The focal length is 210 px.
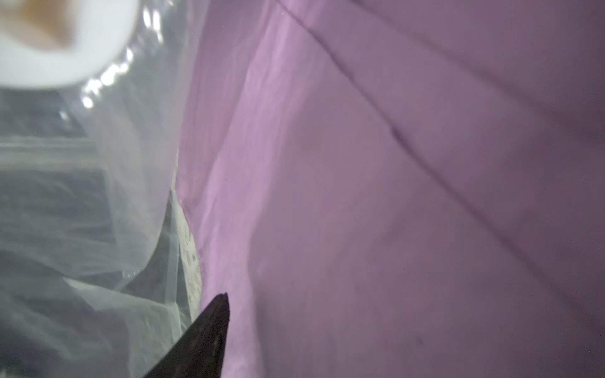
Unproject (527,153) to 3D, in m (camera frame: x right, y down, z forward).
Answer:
(0.055, -0.007, 0.050)

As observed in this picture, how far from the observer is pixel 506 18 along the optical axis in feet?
0.16

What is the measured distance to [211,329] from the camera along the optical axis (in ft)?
0.25

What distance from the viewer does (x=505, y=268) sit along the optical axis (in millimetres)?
55

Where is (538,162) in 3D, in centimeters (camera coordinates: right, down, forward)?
(5.6, -0.5, 4.9)

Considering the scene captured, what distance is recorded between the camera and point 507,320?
5.6 cm

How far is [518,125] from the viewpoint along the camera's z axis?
0.165ft

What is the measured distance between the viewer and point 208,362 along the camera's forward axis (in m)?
0.07

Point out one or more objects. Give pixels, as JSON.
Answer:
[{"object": "lilac trousers", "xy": [393, 196]}]

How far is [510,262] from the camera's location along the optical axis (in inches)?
2.15

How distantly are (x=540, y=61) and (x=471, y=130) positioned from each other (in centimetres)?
1.7

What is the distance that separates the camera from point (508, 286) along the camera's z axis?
0.182ft
